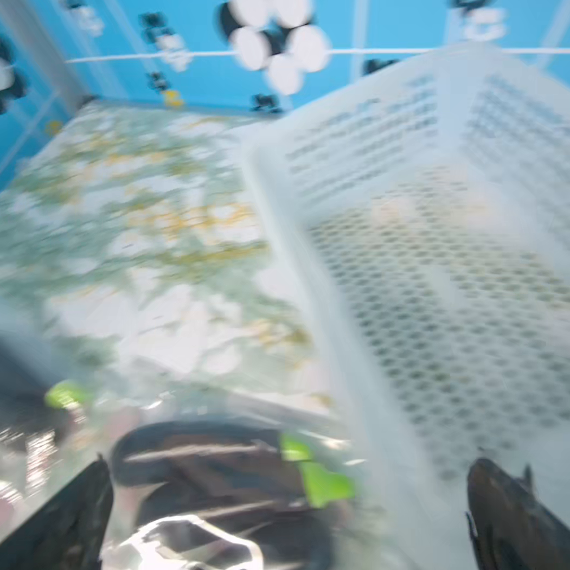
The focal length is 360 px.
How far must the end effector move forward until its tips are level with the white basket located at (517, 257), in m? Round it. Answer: About 0.25 m, forward only.
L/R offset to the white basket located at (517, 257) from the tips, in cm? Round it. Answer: Something like 22 cm to the right.
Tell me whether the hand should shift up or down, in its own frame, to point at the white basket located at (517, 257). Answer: Shift down.
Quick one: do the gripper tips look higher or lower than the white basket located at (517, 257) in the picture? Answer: In the picture, the gripper tips appear lower than the white basket located at (517, 257).
